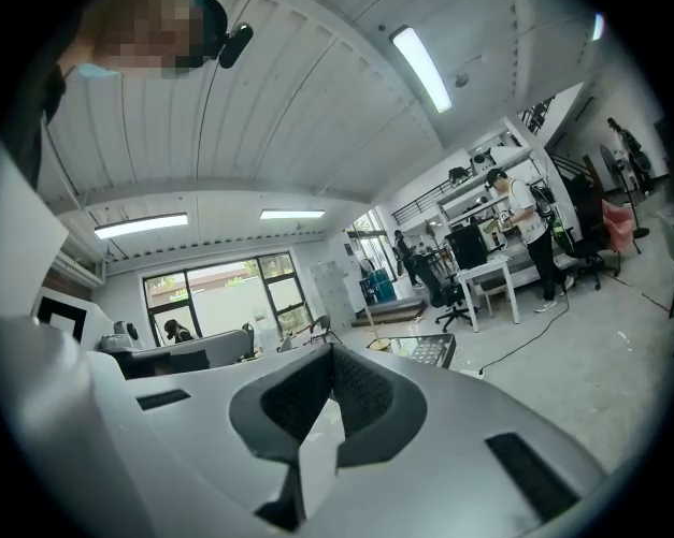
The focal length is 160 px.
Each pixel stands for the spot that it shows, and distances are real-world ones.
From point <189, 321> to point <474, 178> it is 220.1 inches.
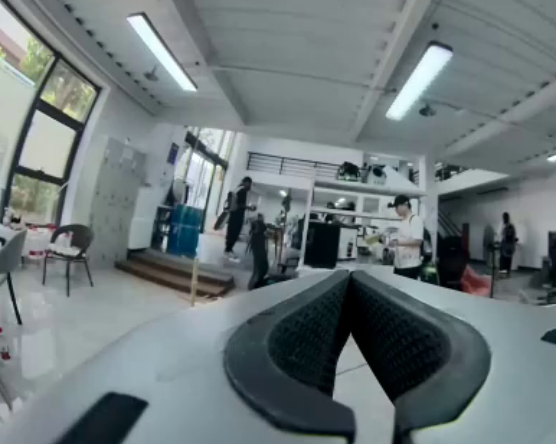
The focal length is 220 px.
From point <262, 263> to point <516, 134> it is 165.0 inches.
